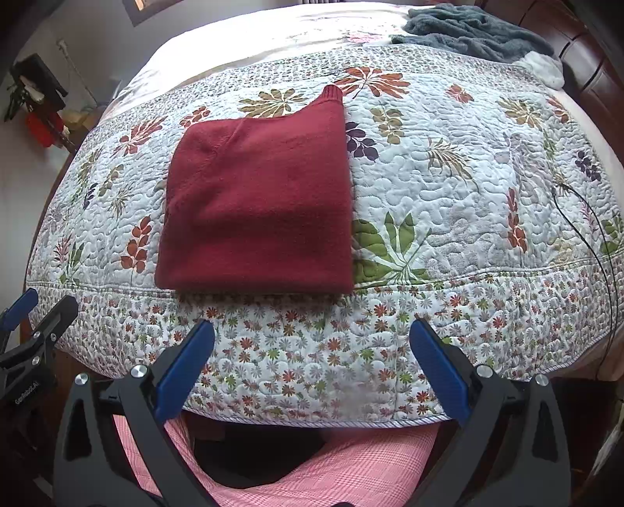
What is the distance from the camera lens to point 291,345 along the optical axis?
24.4 centimetres

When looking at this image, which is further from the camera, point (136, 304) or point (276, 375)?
point (136, 304)

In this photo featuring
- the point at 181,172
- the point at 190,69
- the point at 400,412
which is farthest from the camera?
the point at 190,69

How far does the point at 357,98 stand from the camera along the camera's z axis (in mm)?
358

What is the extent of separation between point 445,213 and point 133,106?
0.995 m

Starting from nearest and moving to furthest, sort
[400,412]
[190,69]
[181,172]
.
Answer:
[400,412] → [181,172] → [190,69]

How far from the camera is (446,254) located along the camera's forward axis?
257 mm

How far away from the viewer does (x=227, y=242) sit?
254 millimetres

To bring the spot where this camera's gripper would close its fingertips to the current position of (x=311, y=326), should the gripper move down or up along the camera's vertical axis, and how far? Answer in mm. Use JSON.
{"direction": "down", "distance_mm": 40}

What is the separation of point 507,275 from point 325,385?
25.2 cm

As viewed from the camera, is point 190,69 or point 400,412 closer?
point 400,412

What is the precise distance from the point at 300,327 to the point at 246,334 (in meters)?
0.062

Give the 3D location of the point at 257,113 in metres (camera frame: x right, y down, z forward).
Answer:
(-0.108, -0.278, 0.399)

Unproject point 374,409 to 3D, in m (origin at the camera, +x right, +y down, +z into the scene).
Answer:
(0.067, 0.163, 0.211)

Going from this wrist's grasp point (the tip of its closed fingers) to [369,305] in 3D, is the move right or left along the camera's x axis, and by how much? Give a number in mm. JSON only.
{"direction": "right", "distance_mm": 58}

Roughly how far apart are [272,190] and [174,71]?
90.4cm

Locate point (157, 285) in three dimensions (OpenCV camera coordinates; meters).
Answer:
(-0.190, 0.036, 0.249)

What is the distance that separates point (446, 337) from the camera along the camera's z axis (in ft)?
0.726

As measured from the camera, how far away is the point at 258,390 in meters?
0.225

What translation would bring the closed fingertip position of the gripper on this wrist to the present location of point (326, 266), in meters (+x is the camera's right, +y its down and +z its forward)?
(0.013, -0.026, 0.111)

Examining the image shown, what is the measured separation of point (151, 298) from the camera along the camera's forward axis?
284mm

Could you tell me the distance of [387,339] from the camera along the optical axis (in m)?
0.225

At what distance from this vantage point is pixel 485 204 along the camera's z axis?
25.2 cm

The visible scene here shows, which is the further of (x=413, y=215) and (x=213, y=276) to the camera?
(x=413, y=215)

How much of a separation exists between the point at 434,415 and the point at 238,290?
0.844 ft

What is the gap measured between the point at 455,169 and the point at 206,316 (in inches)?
15.16

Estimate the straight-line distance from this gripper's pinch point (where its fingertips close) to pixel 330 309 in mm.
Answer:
133
